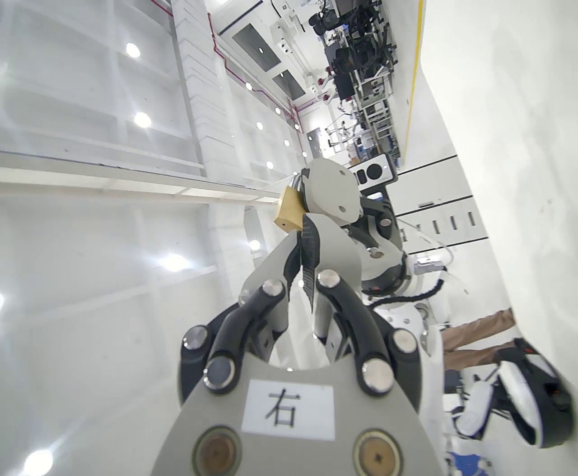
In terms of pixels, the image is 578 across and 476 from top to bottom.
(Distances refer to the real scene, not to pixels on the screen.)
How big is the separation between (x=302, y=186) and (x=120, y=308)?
3.53 m

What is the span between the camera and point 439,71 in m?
0.37

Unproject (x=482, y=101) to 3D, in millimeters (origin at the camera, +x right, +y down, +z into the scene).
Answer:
(249, -164, 273)

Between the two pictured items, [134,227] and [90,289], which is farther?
[134,227]

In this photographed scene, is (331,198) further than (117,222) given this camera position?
No

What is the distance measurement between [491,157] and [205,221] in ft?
13.67

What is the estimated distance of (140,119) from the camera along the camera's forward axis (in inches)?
129.65

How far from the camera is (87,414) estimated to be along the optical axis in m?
2.06

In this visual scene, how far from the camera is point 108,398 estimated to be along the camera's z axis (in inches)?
89.79

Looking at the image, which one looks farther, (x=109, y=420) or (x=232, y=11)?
(x=232, y=11)

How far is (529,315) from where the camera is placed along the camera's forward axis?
13.28 inches

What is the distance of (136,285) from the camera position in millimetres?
2873

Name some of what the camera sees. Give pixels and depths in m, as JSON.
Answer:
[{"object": "brass lock", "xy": [289, 210], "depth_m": 0.150}]

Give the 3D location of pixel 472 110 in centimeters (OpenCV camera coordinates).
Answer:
(26.3, -17.0, 30.7)

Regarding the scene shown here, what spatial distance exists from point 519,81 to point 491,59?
0.05m

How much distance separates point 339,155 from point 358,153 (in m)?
0.54

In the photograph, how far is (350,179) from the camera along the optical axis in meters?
0.17

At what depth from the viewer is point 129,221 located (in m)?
2.91
